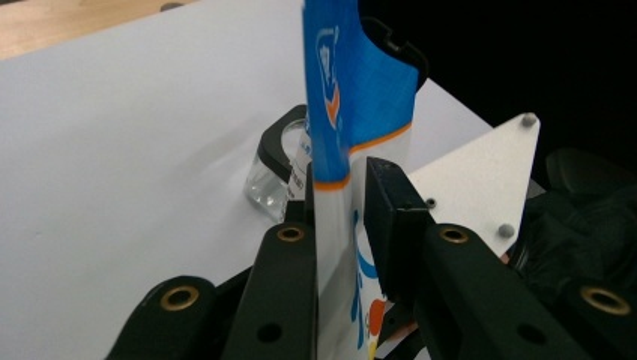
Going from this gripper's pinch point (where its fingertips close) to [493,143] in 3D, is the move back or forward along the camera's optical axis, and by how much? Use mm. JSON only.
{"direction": "forward", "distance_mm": 31}

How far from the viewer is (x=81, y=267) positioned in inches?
9.16

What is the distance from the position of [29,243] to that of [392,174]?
0.268 m

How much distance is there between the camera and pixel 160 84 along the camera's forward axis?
1.121ft

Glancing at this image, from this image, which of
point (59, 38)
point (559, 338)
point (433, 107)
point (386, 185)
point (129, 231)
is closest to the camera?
point (559, 338)

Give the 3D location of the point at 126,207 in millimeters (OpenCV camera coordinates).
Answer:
(-157, 23, 265)

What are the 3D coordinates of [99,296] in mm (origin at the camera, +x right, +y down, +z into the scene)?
(-154, 82, 228)

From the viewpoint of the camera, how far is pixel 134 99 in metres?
0.320

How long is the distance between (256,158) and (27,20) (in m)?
0.316

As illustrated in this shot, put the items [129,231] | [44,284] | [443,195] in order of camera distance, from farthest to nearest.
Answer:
1. [129,231]
2. [44,284]
3. [443,195]

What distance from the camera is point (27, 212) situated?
9.40 inches

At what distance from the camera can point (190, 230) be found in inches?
10.80

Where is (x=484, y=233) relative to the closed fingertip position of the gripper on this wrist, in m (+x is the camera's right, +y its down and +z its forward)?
(0.056, 0.019, 0.017)

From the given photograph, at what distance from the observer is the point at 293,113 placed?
273mm

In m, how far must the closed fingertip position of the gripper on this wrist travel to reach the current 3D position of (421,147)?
0.355

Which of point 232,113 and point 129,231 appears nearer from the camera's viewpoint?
point 129,231

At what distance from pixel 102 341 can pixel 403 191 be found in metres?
0.236

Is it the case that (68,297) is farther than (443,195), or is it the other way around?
(68,297)

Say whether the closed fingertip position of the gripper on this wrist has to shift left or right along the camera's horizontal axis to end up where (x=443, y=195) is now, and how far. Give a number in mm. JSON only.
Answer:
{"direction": "right", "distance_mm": 43}

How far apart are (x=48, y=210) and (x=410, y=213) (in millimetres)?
282

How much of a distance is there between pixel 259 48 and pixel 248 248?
0.273 metres

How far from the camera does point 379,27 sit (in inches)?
9.65

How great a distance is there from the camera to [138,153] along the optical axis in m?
0.294

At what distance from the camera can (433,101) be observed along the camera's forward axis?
50.9cm

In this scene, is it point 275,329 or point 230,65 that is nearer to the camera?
point 275,329

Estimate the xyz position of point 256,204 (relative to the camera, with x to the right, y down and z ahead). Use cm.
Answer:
(-5.7, 2.3, 30.0)

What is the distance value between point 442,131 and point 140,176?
0.395 meters
